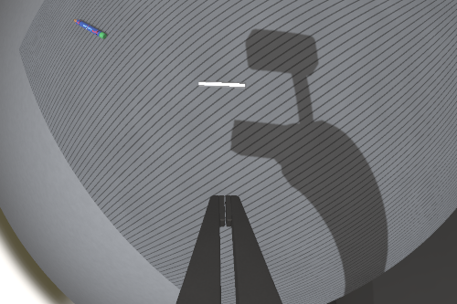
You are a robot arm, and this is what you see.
Q1. Are the gripper and the driver bit aligned to within 2 inches?
A1. yes

Q2. I'm aiming for the spot at column 380, row 172: left or right from here?
A2. right

Q3. How should I move, left or right, to get my gripper in line with the pen?
A3. left

Q4. how far till the fingertips are even with the driver bit
Report lengths in inches. A rough figure will do. Say it as you would aloud.
A4. five inches

Q5. What distance lies between the spot at column 87, row 115 and the tips of the gripper in inches? A rough figure will do. Say it as you would aloud.
A5. ten inches

Q6. Relative to the hand, does the spot at column 186, row 58 fall on the left or right?
A6. left

